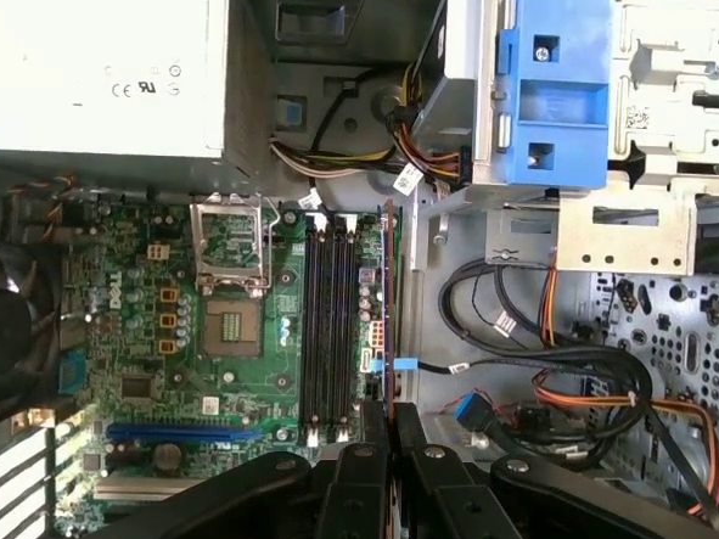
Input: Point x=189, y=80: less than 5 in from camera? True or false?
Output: false
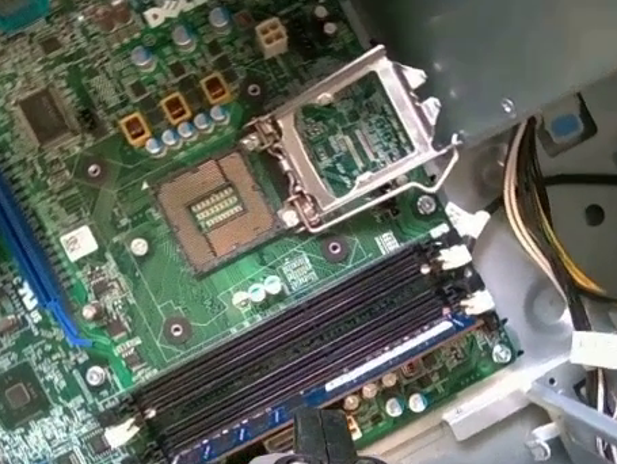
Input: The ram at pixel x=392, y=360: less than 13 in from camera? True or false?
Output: true
